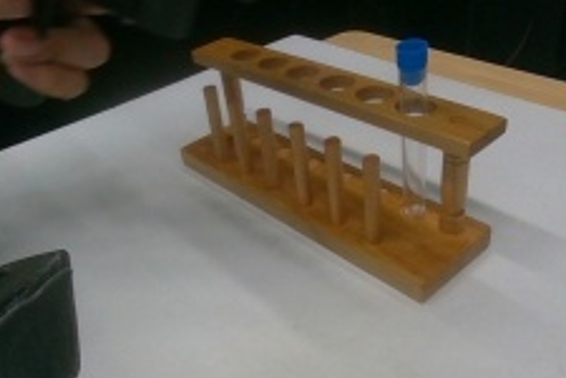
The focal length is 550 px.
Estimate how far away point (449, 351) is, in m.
0.276
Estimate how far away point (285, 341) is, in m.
0.293
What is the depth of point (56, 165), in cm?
47.5
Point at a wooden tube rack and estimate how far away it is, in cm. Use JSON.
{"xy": [443, 235], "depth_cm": 32.4}
